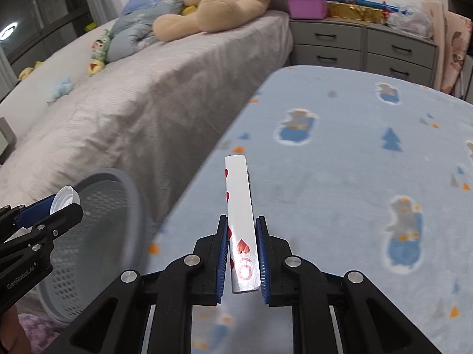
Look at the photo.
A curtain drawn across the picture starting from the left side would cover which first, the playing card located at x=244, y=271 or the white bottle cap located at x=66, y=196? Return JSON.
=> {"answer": "the white bottle cap"}
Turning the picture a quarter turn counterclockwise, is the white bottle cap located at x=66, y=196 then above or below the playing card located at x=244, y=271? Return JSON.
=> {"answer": "below"}
